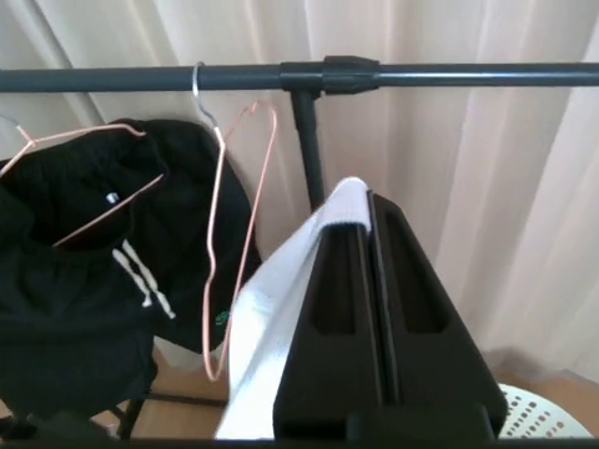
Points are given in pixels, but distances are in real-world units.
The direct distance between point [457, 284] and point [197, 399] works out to 942 mm.
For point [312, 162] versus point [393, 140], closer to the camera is point [312, 162].
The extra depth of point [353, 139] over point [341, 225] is 615 mm.
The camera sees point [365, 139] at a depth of 734 mm.
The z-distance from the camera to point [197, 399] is 1394 mm.
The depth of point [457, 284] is 994 mm.
